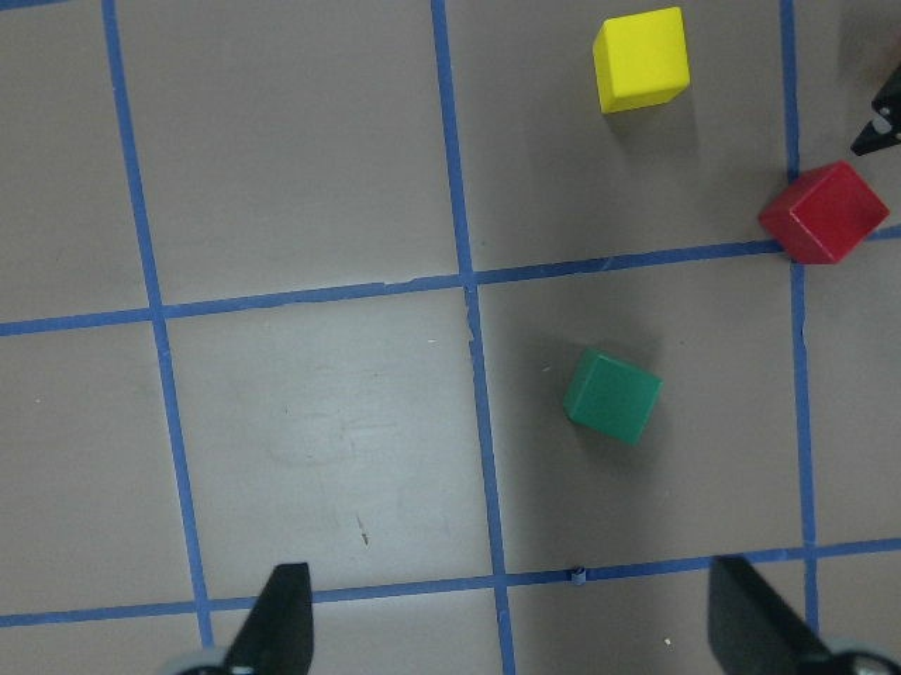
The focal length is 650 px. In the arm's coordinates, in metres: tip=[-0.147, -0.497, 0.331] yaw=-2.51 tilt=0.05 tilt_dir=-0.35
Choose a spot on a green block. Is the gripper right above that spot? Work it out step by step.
Green block: pixel (611, 394)
Where the gripper would land: (487, 384)
Gap right in the image ≈ 0.083 m
Gap up in the image ≈ -0.001 m
Image right, in the arm's axes = (cos(yaw), sin(yaw)) = (cos(-2.51), sin(-2.51)) = (-0.807, -0.590)
Image up, in the arm's axes = (-sin(yaw), cos(yaw)) = (0.590, -0.807)
Move = gap right · image right + gap up · image up = 0.083 · (-0.807, -0.590) + (-0.001) · (0.590, -0.807) = (-0.068, -0.048) m
New position = tip + move = (-0.147, -0.497) + (-0.068, -0.048) = (-0.215, -0.545) m
Distance to move = √((-0.068)² + (-0.048)²) = 0.083 m
Lined up (within 0.02 m)? 0.083 ≥ 0.02, so no
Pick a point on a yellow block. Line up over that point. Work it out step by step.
Yellow block: pixel (639, 49)
Where the gripper would land: (487, 384)
Gap right in the image ≈ 0.102 m
Gap up in the image ≈ 0.222 m
Image right, in the arm's axes = (cos(yaw), sin(yaw)) = (cos(-2.51), sin(-2.51)) = (-0.807, -0.590)
Image up, in the arm's axes = (-sin(yaw), cos(yaw)) = (0.590, -0.807)
Move = gap right · image right + gap up · image up = 0.102 · (-0.807, -0.590) + 0.222 · (0.590, -0.807) = (0.049, -0.239) m
New position = tip + move = (-0.147, -0.497) + (0.049, -0.239) = (-0.098, -0.736) m
Distance to move = √(0.049² + (-0.239)²) = 0.244 m
Already lined up (within 0.02 m)? 0.244 ≥ 0.02, so no
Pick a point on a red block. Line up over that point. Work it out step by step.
Red block: pixel (827, 211)
Where the gripper would land: (487, 384)
Gap right in the image ≈ 0.224 m
Gap up in the image ≈ 0.116 m
Image right, in the arm's axes = (cos(yaw), sin(yaw)) = (cos(-2.51), sin(-2.51)) = (-0.807, -0.590)
Image up, in the arm's axes = (-sin(yaw), cos(yaw)) = (0.590, -0.807)
Move = gap right · image right + gap up · image up = 0.224 · (-0.807, -0.590) + 0.116 · (0.590, -0.807) = (-0.112, -0.226) m
New position = tip + move = (-0.147, -0.497) + (-0.112, -0.226) = (-0.259, -0.723) m
Distance to move = √((-0.112)² + (-0.226)²) = 0.252 m
Already lined up (within 0.02 m)? 0.252 ≥ 0.02, so no
